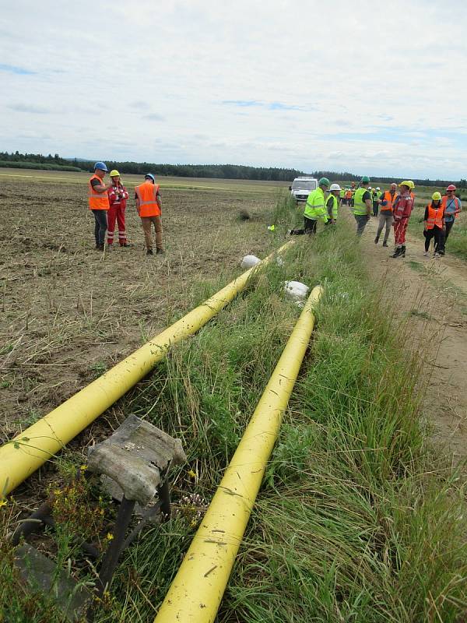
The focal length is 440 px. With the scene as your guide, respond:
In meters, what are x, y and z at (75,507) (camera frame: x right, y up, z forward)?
(-0.76, -0.94, 2.12)

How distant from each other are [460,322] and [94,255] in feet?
22.5

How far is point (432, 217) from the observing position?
12.2m

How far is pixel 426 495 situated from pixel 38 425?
2.25m

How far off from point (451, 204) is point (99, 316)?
448 inches

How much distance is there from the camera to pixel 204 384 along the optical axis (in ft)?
11.0

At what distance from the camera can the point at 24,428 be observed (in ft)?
9.55

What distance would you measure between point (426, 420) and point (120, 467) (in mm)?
2363

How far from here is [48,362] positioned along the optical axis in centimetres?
387

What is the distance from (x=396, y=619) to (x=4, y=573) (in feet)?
5.11

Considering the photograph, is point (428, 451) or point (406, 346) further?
point (406, 346)

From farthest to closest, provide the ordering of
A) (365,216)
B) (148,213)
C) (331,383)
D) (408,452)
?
(365,216), (148,213), (331,383), (408,452)

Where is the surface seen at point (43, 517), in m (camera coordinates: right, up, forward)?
(-0.93, -1.01, 2.17)

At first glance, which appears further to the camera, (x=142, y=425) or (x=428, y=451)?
(x=428, y=451)

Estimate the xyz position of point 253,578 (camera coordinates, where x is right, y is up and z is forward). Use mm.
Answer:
(97, -1302, 2152)

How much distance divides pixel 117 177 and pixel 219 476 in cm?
911

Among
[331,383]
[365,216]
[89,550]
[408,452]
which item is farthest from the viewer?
[365,216]

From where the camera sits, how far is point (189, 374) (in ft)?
11.1

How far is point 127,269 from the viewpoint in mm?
7914

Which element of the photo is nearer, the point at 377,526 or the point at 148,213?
the point at 377,526

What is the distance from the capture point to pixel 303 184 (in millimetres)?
27625

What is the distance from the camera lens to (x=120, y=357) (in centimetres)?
405

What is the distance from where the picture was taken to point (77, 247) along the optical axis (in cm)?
979
